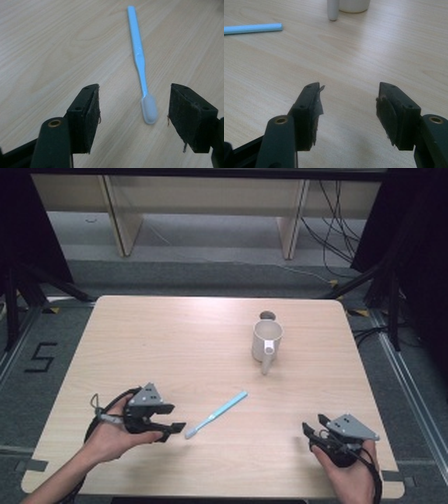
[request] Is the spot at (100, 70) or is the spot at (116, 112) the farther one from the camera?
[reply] the spot at (100, 70)
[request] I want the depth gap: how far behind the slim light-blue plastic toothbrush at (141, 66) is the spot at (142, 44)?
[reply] 0.027 m
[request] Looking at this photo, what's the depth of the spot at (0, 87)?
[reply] 0.162 m
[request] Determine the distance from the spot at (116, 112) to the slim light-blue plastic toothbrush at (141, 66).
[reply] 0.063 m
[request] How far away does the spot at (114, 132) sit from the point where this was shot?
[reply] 0.144 m
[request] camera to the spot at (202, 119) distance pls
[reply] 0.066 m
